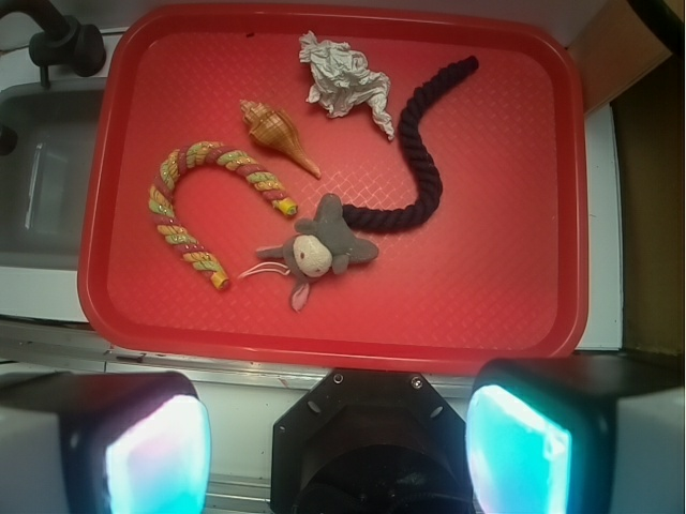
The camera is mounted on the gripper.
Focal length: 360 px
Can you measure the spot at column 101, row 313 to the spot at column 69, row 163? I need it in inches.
6.2 in
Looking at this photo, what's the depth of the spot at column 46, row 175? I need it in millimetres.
324 mm
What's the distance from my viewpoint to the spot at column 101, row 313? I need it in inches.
11.2 in
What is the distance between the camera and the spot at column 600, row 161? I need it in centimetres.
29.5 cm
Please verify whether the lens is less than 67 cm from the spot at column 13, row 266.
yes
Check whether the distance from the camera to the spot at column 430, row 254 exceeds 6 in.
yes
